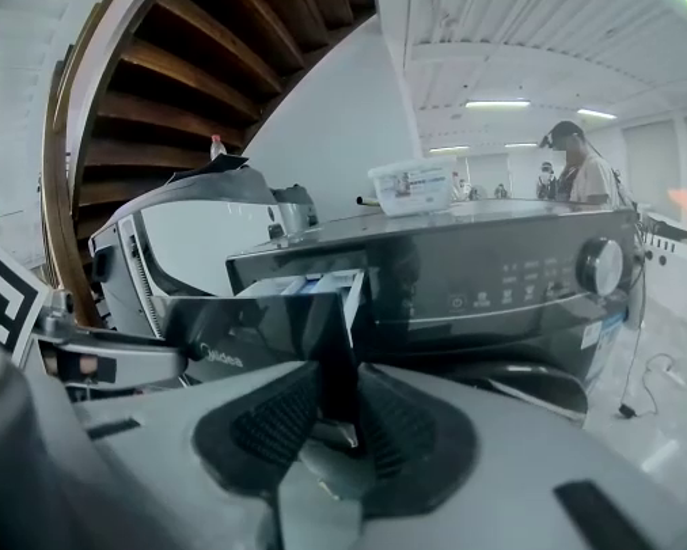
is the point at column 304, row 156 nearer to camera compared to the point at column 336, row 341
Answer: no
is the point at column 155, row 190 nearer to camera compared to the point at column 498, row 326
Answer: no
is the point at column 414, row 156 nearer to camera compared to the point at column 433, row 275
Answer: no
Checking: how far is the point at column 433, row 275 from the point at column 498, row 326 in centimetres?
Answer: 9.5
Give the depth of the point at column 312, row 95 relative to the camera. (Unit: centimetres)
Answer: 126.9
